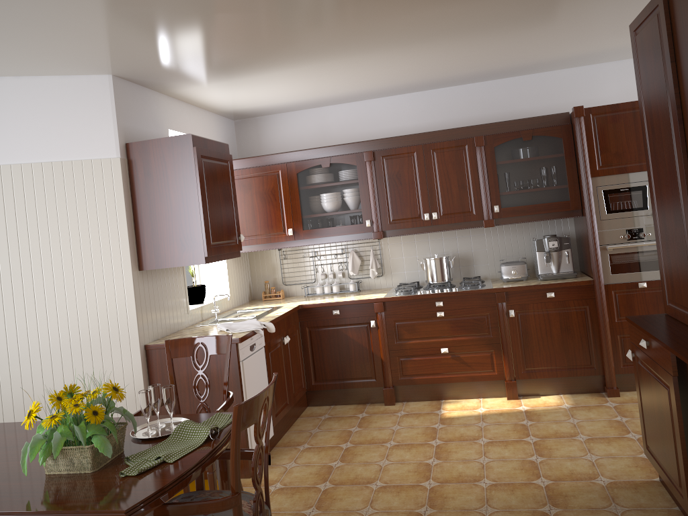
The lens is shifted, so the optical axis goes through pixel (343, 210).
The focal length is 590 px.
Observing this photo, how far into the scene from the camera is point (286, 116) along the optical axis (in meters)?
5.29

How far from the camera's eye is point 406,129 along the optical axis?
507cm

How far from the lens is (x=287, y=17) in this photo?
293cm

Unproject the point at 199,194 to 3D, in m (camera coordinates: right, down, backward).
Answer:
(-0.86, -0.09, -3.51)

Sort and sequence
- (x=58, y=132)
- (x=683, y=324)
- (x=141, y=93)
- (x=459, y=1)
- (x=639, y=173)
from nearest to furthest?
(x=683, y=324) → (x=459, y=1) → (x=58, y=132) → (x=141, y=93) → (x=639, y=173)

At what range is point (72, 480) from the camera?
1700mm

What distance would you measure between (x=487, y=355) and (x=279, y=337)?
1.53 m

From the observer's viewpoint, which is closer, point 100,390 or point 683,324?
point 100,390

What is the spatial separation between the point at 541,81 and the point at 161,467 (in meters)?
4.18

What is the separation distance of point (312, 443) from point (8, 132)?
8.65ft

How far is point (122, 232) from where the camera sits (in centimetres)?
352

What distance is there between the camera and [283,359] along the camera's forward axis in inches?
166

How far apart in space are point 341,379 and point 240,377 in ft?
4.37

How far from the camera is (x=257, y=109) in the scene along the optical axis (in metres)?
5.01

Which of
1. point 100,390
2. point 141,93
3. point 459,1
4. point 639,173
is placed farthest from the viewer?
point 639,173

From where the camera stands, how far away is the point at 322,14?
116 inches

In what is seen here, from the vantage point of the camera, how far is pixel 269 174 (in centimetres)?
485

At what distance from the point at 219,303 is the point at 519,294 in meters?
2.28

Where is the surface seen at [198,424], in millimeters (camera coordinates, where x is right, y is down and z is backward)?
(-480, 705, -1959)

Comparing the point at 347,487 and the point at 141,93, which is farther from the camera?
the point at 141,93

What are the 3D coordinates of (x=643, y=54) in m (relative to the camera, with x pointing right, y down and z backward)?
(1.37, -0.71, -2.70)

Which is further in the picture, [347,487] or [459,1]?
[347,487]

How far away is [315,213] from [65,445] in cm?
308
